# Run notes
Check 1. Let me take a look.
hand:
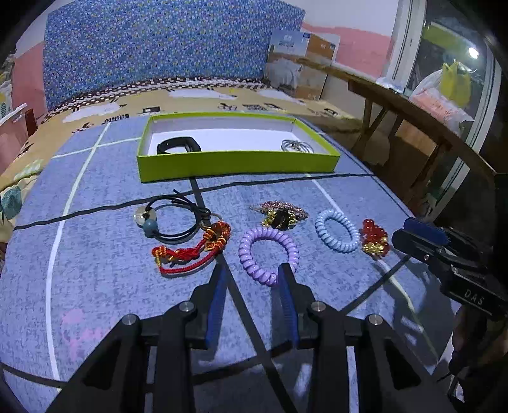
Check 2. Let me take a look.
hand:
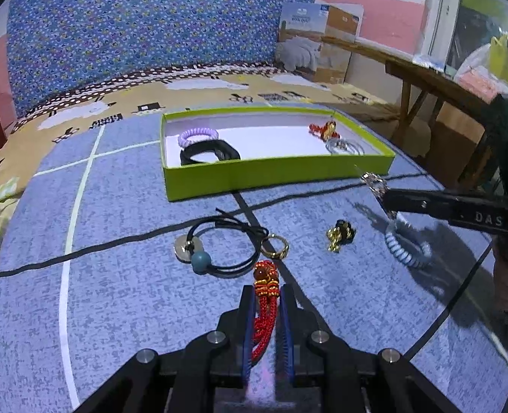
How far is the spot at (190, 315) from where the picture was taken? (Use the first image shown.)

In camera coordinates, the spot at (190, 315) has a depth of 72 millimeters.

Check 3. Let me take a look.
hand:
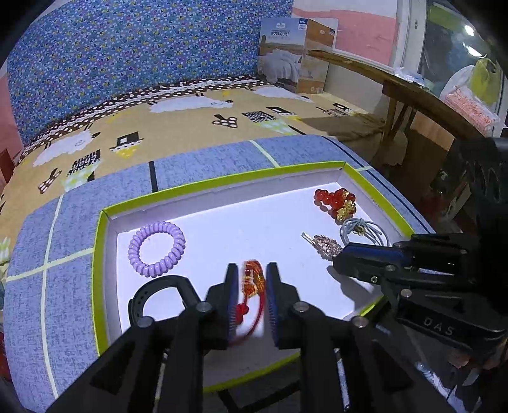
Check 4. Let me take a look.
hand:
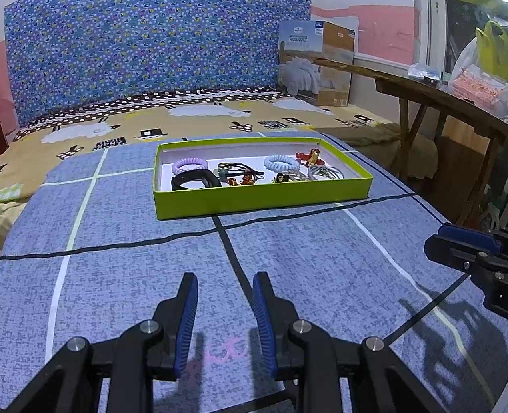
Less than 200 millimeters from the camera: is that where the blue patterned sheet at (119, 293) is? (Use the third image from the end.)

Yes.

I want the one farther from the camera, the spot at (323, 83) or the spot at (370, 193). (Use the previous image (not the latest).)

As for the spot at (323, 83) and the spot at (370, 193), the farther away is the spot at (323, 83).

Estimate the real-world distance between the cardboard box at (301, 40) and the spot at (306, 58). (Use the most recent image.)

The real-world distance between the cardboard box at (301, 40) and the spot at (306, 58) is approximately 120 millimeters.

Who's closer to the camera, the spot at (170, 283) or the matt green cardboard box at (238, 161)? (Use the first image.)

From the camera's viewpoint, the closer of the spot at (170, 283) and the matt green cardboard box at (238, 161) is the spot at (170, 283).

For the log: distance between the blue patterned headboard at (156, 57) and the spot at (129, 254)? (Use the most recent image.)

A string stretched from the blue patterned headboard at (156, 57) to the spot at (129, 254) would measure 1350 millimeters.

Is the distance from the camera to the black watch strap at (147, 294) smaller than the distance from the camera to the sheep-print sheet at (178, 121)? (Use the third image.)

Yes.

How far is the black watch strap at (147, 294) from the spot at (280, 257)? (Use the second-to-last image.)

Taking depth into account, the black watch strap at (147, 294) and the spot at (280, 257) are 108 millimeters apart.

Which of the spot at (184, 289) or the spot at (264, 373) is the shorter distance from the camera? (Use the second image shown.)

Of the spot at (184, 289) and the spot at (264, 373), the camera is closer to the spot at (264, 373).

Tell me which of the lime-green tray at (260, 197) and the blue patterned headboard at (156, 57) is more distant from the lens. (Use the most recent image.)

Comparing the lime-green tray at (260, 197) with the blue patterned headboard at (156, 57), the object at greater depth is the blue patterned headboard.

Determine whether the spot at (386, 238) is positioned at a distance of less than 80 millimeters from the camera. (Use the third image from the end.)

No.

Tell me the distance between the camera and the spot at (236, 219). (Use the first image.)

From where the picture was taken, the spot at (236, 219) is about 179 millimeters away.

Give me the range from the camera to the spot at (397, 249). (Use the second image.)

From the lens, the spot at (397, 249) is about 170 millimeters away.

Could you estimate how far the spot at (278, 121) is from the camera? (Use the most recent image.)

From the lens, the spot at (278, 121) is about 883 millimeters away.

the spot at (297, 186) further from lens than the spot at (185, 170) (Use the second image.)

Yes.

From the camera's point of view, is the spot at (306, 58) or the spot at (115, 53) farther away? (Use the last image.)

Checking the spot at (115, 53) against the spot at (306, 58), the farther from the camera turns out to be the spot at (306, 58).

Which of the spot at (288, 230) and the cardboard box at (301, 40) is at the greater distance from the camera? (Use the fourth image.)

From the camera's viewpoint, the farther of the spot at (288, 230) and the cardboard box at (301, 40) is the cardboard box at (301, 40).

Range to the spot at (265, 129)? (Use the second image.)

Along the camera's viewing axis, the spot at (265, 129) is 331 millimeters out.

